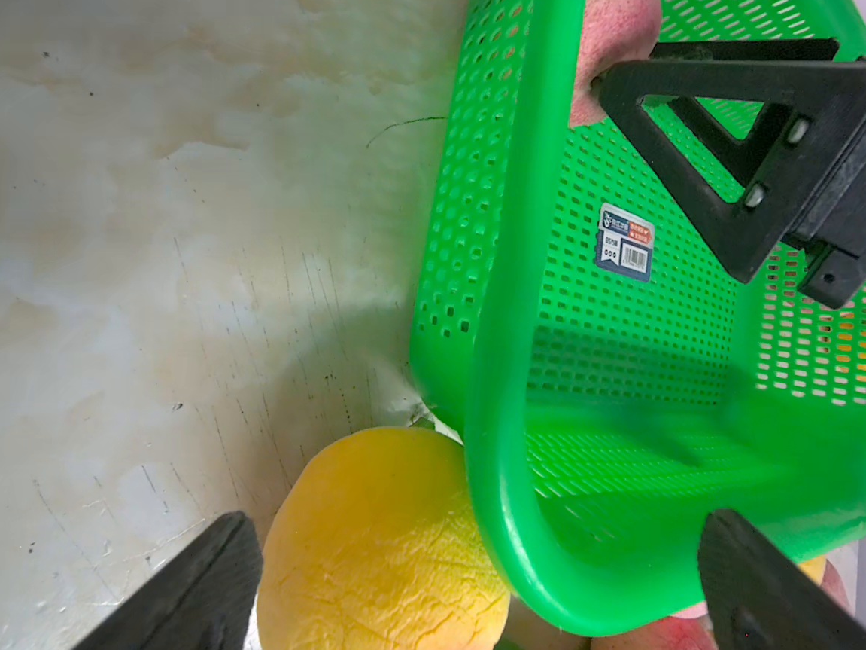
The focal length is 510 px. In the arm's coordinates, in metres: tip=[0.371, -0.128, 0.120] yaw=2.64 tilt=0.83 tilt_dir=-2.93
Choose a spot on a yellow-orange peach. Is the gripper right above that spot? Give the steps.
Yellow-orange peach: at (378, 574)
Spot straight below the gripper: (278, 421)
Gap right in the picture ≈ 0.004 m
Gap up in the picture ≈ -0.024 m
Picture right, in the arm's axes = (cos(yaw), sin(yaw)) = (cos(2.64), sin(2.64)) = (-0.877, 0.481)
Picture up, in the arm's axes = (-sin(yaw), cos(yaw)) = (-0.481, -0.877)
Move = gap right × picture right + gap up × picture up = 0.004 × (-0.877, 0.481) + (-0.024) × (-0.481, -0.877) = (0.008, 0.023) m
New position = tip + move = (0.371, -0.128) + (0.008, 0.023) = (0.379, -0.105) m
Distance to move = √(0.008² + 0.023²) = 0.024 m
Lined up (within 0.02 m)? 0.024 ≥ 0.02, so no
